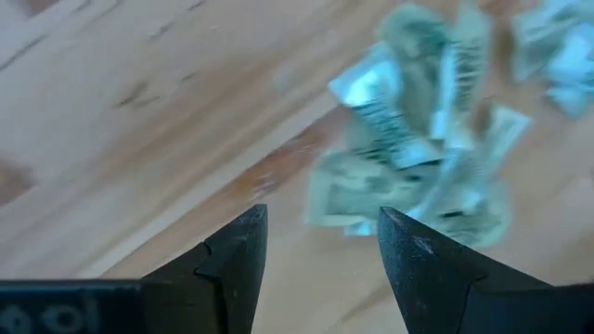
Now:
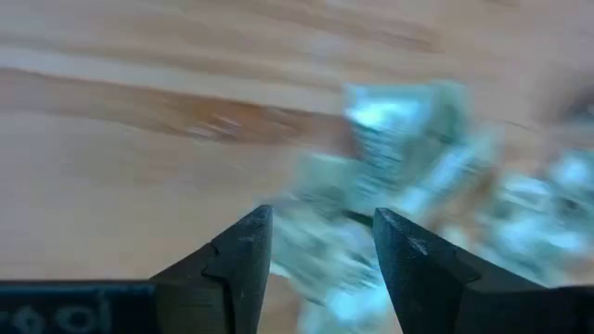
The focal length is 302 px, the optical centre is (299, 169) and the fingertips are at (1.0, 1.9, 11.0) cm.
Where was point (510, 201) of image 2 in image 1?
[533, 41]
